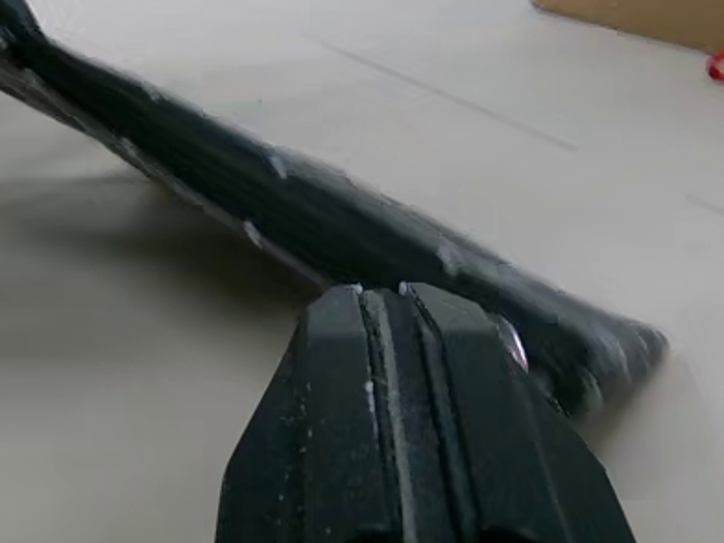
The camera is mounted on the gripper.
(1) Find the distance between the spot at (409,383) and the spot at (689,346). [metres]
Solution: 0.181
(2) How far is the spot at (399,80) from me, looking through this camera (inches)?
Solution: 16.5
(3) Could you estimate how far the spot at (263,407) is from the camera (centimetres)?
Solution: 7.1
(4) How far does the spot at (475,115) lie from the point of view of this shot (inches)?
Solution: 15.0
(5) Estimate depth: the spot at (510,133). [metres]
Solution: 0.361
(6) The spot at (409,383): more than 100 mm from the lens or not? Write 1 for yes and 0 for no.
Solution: 0
